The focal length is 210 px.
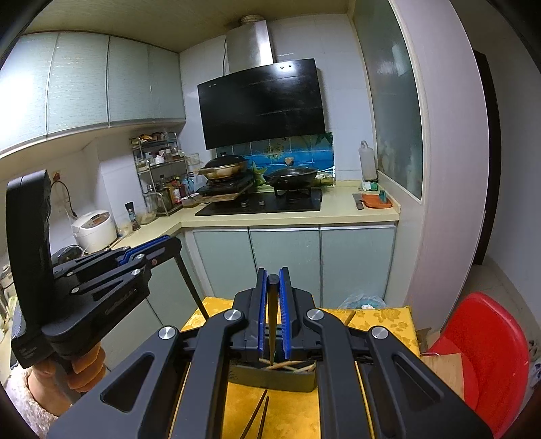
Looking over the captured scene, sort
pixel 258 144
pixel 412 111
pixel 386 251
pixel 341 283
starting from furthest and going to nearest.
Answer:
1. pixel 258 144
2. pixel 341 283
3. pixel 386 251
4. pixel 412 111

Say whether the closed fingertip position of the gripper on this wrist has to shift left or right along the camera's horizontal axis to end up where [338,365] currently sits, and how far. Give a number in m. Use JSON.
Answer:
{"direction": "right", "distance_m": 0.020}

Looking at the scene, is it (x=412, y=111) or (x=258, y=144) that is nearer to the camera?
(x=412, y=111)

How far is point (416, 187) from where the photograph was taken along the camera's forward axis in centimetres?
62.7

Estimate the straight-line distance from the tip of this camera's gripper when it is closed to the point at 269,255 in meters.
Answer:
0.982

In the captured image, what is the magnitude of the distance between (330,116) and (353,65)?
43.6 cm

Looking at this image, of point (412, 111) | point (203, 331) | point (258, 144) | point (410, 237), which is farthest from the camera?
point (258, 144)

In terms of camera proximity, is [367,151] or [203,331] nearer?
[203,331]

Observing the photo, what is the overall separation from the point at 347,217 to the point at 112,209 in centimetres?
135.1

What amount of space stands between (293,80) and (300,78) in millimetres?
45

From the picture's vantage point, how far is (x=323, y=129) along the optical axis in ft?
3.784

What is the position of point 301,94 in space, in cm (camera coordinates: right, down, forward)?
(19.2, -79.5, 109.2)

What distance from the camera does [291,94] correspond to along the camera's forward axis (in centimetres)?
110.5

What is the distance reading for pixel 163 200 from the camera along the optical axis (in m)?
1.250

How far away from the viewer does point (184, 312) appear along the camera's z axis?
45.58 inches

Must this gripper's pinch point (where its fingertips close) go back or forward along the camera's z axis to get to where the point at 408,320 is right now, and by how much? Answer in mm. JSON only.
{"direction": "forward", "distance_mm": 302}

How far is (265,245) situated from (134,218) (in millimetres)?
852

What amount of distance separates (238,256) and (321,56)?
1.427 m

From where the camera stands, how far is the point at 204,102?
4.075 ft

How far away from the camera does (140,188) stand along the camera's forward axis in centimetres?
127.1

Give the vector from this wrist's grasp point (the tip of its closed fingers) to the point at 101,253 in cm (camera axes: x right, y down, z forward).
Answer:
(-16.1, -0.8, 2.0)

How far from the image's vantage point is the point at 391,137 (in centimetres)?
86.7

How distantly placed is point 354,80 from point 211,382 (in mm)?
1543

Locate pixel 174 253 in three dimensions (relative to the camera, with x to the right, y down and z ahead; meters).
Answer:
(-0.088, 0.027, 0.177)

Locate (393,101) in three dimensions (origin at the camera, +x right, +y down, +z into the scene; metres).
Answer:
(0.566, -0.561, 0.705)

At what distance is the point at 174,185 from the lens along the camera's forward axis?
4.709 ft

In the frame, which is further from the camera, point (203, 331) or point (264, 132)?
point (264, 132)
